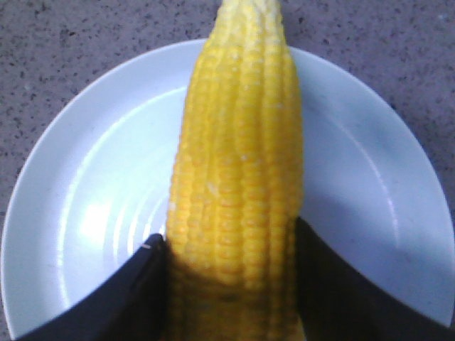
Horizontally in the image, is the corn at [239, 192] on the left or the right of the plate at [85, 212]? right
Which way does the corn at [239, 192] need to move relative to the camera to reach the plate at [85, 212], farther or closer? farther
